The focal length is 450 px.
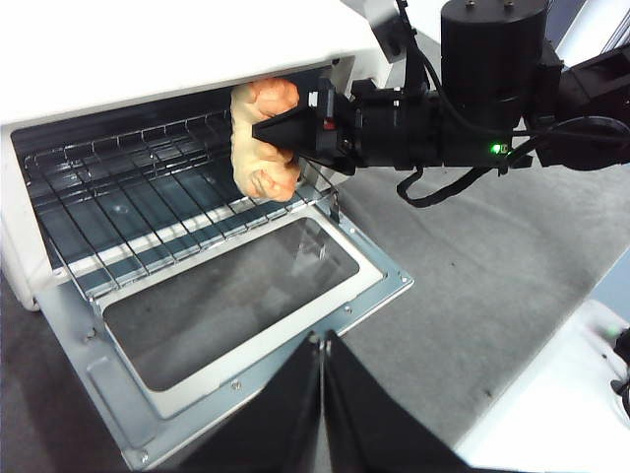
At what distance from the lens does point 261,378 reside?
34.2cm

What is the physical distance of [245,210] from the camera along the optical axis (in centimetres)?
46.5

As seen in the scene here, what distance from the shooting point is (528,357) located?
1.546 feet

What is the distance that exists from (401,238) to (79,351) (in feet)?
1.18

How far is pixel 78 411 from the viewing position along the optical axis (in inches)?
13.26

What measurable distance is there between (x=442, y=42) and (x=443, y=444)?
27.3cm

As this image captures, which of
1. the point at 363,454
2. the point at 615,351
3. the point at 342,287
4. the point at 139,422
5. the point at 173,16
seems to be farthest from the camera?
the point at 615,351

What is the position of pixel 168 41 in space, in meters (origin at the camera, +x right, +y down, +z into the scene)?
(-0.109, -0.139, 0.320)

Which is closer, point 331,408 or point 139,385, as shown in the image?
point 331,408

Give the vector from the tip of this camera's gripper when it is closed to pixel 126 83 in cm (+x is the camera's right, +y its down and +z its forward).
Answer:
(-12.1, -12.4, 15.3)

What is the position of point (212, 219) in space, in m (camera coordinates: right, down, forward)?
(-0.108, -0.017, 0.436)

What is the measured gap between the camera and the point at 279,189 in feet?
1.23

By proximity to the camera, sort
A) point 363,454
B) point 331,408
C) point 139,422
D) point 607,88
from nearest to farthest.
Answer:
point 363,454
point 331,408
point 607,88
point 139,422

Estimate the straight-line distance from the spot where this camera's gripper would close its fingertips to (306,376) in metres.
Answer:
0.03

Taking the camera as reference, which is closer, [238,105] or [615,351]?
[238,105]

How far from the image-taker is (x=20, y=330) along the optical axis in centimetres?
36.7

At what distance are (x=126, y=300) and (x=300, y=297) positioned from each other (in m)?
0.16

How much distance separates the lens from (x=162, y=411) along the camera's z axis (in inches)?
12.24

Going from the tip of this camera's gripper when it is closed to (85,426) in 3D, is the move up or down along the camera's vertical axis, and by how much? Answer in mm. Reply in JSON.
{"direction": "down", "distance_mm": 110}

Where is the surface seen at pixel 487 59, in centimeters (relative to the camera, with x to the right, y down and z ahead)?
(10.0, -10.8, 27.2)

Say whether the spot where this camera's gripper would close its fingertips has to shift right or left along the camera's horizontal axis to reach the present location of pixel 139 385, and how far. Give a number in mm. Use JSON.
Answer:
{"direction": "left", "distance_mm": 131}

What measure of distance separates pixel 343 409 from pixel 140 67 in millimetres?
280

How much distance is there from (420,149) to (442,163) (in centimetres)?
2.2

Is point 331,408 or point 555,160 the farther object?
point 555,160

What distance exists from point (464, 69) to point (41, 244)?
306 millimetres

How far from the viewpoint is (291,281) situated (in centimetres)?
46.5

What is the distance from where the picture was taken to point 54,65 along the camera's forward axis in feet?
0.89
